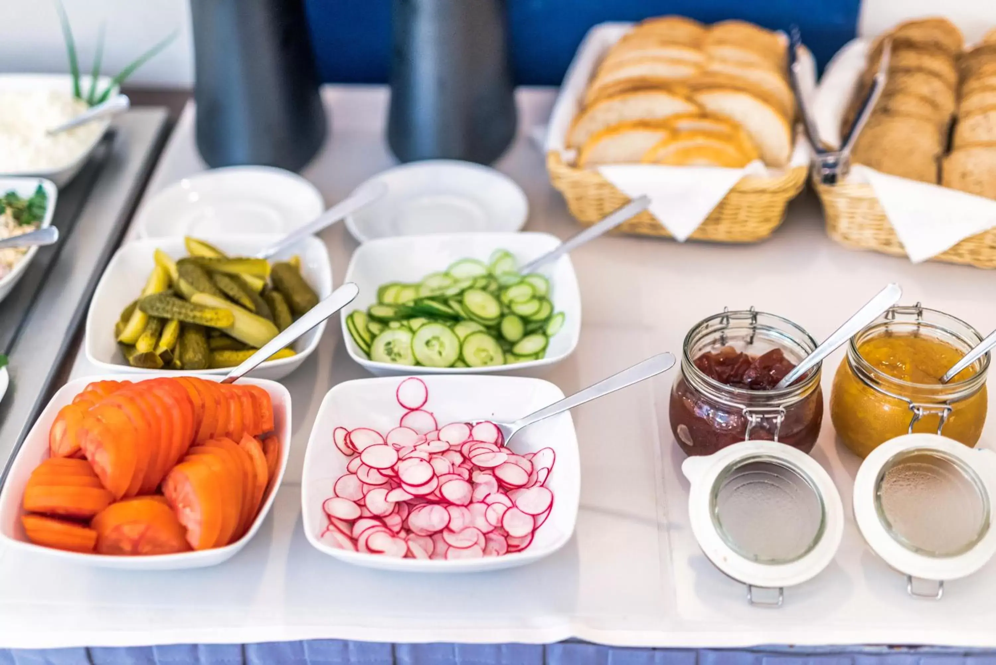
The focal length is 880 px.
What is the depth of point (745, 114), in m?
1.262
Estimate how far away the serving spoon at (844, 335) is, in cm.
85.5
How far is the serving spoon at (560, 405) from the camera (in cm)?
91.7
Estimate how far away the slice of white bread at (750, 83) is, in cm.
133.5
